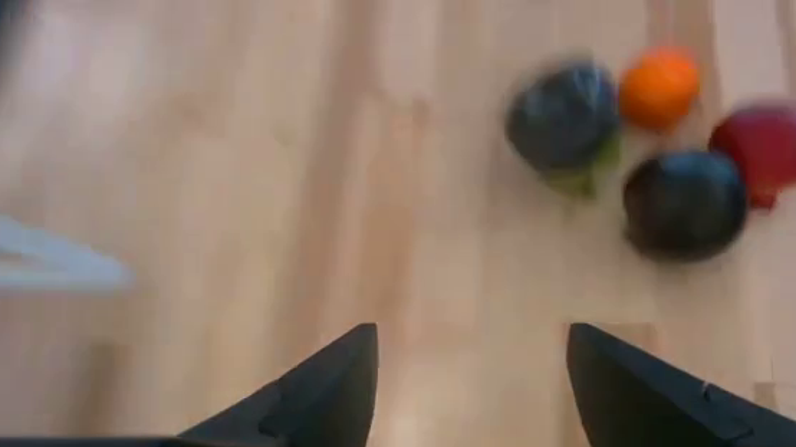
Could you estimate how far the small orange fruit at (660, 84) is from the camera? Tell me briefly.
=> Roughly 25.1 centimeters.
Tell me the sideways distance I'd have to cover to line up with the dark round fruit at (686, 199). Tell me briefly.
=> Roughly 10.5 centimeters right for the dark round fruit at (686, 199).
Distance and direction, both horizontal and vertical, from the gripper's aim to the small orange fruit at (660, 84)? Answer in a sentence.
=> That's 10.9 centimeters right and 6.1 centimeters up.
